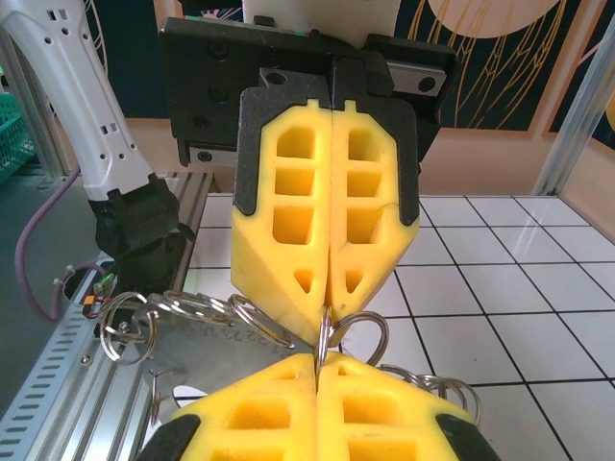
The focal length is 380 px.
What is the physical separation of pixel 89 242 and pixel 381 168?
23.13 inches

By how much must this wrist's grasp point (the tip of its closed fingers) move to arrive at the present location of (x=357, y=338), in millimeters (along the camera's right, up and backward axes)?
(59, -91, -363)

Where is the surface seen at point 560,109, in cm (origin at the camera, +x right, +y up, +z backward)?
(50.0, 24.6, -74.0)

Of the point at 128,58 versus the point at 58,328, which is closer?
the point at 58,328

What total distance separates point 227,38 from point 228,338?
0.326ft

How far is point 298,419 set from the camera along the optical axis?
6.3 centimetres

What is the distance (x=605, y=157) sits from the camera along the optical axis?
706 millimetres

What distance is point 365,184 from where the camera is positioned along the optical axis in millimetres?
110

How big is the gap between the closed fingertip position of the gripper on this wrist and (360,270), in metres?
0.029

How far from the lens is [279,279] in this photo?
0.312 feet

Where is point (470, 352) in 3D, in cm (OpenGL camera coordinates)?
(19.3, -14.0, -44.7)

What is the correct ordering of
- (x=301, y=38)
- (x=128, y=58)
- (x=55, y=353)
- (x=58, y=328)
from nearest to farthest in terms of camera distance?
(x=301, y=38)
(x=55, y=353)
(x=58, y=328)
(x=128, y=58)

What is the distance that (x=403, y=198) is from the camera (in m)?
0.107

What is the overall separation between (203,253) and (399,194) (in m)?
0.499

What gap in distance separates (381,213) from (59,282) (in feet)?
1.711

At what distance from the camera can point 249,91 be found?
109 mm

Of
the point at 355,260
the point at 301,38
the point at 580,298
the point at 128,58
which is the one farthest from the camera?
the point at 128,58

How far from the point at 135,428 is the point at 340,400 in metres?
0.366

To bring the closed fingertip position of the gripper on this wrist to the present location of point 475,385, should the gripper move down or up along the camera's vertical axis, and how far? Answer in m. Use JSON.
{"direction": "down", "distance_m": 0.131}

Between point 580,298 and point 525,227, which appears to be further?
point 525,227

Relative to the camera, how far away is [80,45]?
360 millimetres

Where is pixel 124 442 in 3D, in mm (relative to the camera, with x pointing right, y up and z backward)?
(-167, -190, -344)

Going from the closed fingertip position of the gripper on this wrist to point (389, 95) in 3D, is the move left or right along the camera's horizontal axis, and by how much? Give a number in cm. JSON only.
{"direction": "right", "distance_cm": 2.4}

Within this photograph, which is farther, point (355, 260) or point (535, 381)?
point (535, 381)

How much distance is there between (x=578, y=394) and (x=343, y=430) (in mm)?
478

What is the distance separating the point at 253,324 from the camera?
0.407ft

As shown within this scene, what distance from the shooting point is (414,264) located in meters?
0.573
